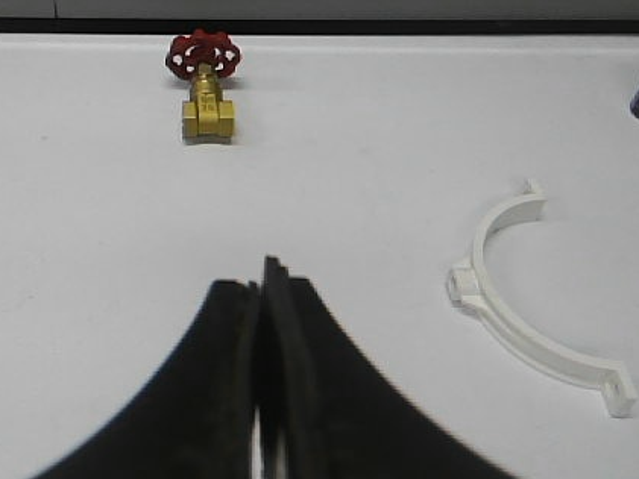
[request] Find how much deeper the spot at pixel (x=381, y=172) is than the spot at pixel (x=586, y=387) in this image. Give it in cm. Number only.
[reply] 8.4
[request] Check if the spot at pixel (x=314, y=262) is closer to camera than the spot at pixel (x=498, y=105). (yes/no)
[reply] Yes.
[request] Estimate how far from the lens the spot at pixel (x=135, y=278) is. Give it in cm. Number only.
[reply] 41.2
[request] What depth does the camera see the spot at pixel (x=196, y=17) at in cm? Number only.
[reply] 55.9
